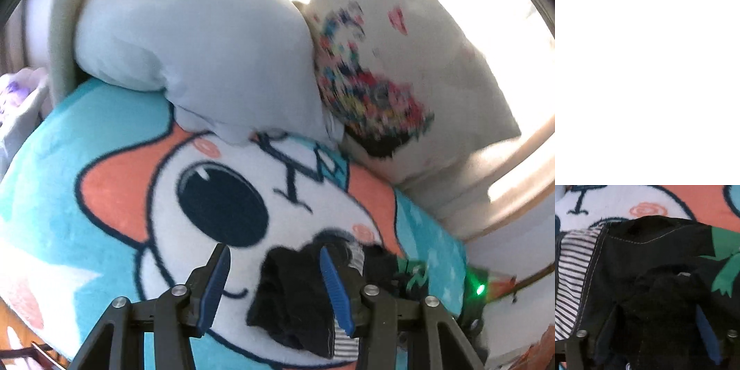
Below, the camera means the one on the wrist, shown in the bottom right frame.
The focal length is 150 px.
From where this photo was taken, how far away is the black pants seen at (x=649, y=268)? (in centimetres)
11.2
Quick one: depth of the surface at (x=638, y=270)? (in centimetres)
11.4
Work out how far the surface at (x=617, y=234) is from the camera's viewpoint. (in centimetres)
12.7
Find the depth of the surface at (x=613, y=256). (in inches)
4.8
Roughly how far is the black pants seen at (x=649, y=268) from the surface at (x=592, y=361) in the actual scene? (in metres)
0.077
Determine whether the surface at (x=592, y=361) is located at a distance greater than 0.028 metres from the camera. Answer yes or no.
Yes
